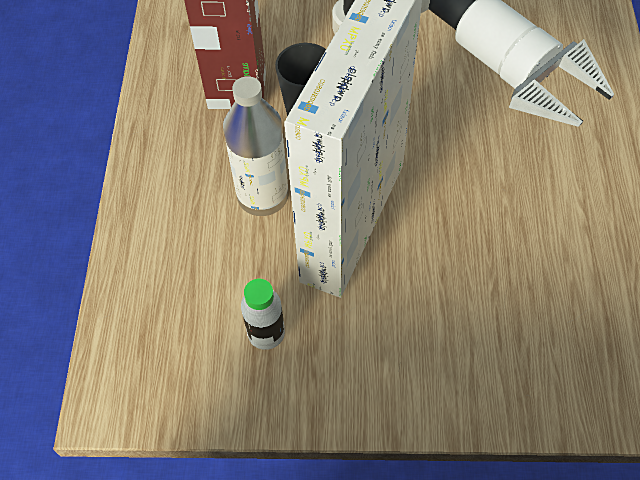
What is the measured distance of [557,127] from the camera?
1049mm

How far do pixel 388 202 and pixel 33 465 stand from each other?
1.078m

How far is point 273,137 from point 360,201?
0.122 metres

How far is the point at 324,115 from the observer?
68.6 centimetres

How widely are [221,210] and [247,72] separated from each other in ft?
0.588

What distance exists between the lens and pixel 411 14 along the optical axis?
0.762 m

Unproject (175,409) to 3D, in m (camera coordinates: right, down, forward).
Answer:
(-0.156, 0.184, 0.865)

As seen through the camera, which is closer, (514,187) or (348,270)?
(348,270)

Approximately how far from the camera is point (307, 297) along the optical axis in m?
0.930

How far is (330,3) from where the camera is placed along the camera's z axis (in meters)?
1.175

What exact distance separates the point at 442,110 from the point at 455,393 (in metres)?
0.395

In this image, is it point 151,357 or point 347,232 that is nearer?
point 347,232

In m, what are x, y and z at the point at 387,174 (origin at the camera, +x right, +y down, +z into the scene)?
(0.079, -0.077, 0.937)

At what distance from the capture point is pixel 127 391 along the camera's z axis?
2.876 ft

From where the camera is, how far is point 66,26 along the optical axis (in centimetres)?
230.0

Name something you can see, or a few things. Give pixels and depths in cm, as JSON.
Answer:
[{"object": "bottle", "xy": [256, 150], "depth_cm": 87.4}]

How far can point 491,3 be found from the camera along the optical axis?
82.8cm
